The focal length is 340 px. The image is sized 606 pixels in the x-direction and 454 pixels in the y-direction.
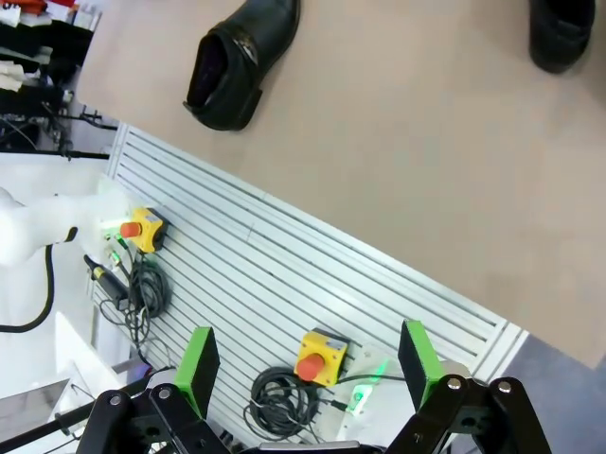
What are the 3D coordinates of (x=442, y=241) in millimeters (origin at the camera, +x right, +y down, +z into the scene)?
(166, 9, 387)

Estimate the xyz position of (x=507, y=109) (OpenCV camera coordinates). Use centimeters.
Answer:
(24.1, -14.6, 33.5)

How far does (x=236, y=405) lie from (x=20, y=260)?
580mm

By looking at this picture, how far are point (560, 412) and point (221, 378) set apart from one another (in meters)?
1.39

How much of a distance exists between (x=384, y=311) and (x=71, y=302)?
222.1cm

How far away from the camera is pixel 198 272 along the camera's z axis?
0.73 meters

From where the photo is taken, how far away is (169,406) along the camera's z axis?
0.294 ft

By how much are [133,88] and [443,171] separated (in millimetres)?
596

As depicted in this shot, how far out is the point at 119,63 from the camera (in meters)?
0.62

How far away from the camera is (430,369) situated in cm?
10.5

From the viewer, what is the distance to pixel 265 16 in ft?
1.31

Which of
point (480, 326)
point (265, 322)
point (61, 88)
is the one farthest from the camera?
point (61, 88)

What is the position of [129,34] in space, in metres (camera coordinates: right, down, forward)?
(-0.385, -0.442, 0.602)

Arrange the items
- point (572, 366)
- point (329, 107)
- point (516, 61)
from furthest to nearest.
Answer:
point (572, 366)
point (329, 107)
point (516, 61)

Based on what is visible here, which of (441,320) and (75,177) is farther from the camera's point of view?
(75,177)

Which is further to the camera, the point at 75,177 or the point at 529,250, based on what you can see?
the point at 75,177

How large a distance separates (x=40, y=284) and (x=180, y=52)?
191.3cm

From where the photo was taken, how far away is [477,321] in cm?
49.4

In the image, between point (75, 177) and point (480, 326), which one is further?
point (75, 177)

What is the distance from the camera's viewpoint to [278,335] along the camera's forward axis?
0.66 metres

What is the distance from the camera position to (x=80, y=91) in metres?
0.70

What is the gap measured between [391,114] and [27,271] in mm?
2138

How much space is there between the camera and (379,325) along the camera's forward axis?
56.8cm
